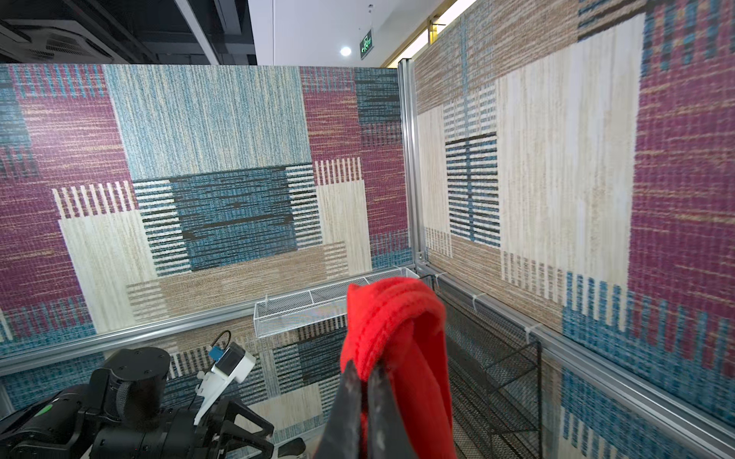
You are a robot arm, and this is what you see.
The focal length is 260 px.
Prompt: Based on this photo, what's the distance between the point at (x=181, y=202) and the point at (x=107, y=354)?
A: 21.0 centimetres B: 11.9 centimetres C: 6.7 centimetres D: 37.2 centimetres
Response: D

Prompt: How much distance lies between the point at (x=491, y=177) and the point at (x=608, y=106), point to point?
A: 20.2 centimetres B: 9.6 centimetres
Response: A

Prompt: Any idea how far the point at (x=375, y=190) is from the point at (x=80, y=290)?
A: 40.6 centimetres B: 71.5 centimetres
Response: B

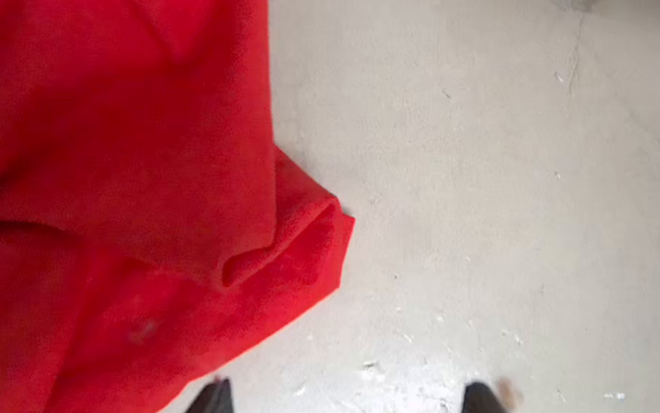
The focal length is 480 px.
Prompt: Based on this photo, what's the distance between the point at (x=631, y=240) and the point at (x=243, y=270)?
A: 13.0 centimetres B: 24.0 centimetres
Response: B

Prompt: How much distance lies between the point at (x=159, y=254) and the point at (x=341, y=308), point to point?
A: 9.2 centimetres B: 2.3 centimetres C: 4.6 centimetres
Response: A

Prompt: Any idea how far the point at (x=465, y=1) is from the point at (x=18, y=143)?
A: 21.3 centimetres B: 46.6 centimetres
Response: A

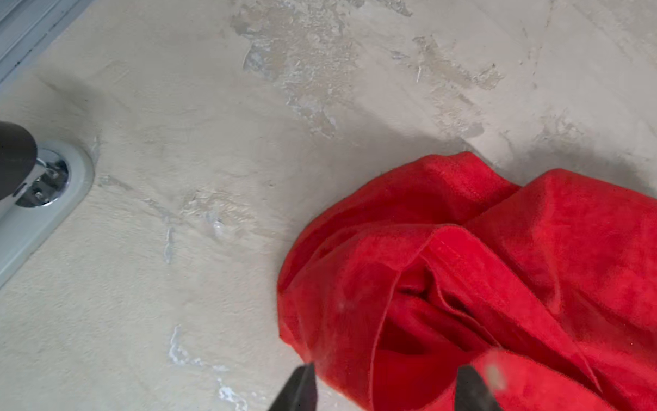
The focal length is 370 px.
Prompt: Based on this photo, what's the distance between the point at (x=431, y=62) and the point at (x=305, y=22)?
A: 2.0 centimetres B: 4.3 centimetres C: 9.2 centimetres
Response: C

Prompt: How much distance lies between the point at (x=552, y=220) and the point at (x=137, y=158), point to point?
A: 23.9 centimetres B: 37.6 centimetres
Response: A

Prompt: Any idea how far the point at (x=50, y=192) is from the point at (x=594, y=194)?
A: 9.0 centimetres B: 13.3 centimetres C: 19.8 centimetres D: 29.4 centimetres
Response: D

